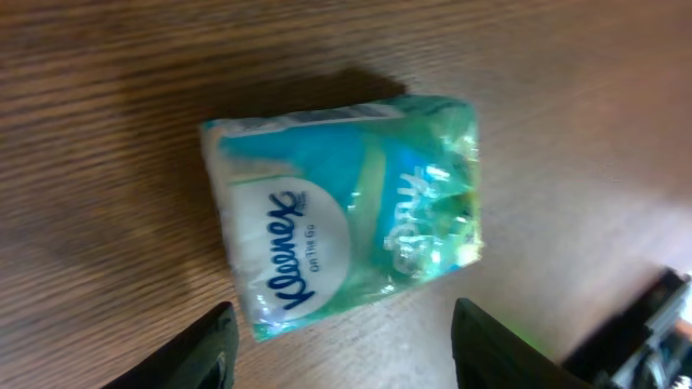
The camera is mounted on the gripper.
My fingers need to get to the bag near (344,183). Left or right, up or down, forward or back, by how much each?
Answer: 0 mm to the right, then 40 mm up, then 0 mm forward.
